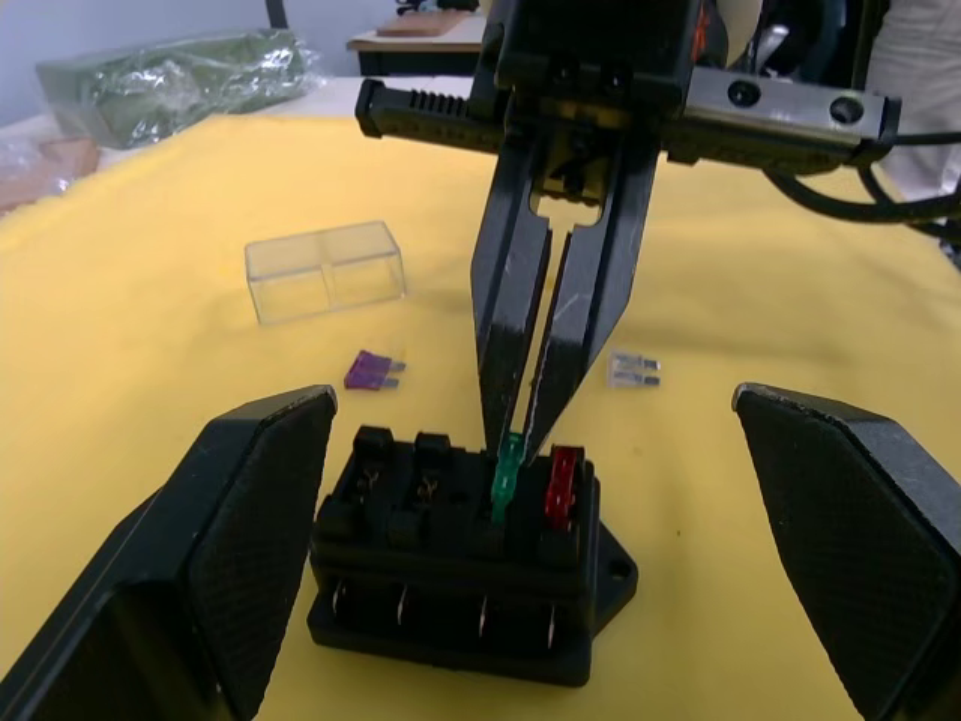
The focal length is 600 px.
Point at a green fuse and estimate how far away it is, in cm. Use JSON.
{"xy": [508, 475], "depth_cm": 12.8}
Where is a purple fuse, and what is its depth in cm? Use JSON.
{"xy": [371, 370], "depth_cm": 21.8}
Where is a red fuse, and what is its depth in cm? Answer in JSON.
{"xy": [562, 484], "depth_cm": 12.8}
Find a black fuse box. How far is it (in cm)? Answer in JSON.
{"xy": [464, 577], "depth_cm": 12.4}
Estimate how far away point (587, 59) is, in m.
0.115
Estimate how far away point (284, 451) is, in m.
0.080
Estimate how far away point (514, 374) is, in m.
0.127
